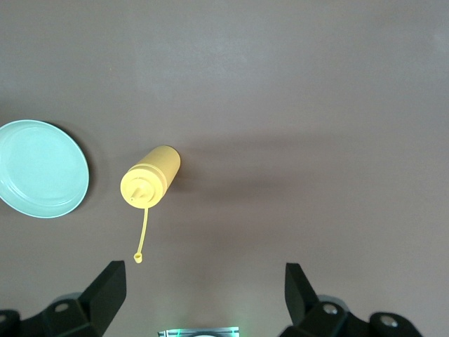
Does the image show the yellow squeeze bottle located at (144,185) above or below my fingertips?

above

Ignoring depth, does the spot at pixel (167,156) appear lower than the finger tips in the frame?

no

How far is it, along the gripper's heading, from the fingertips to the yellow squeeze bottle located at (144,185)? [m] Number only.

0.22

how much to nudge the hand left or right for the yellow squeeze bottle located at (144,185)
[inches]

4 to the left

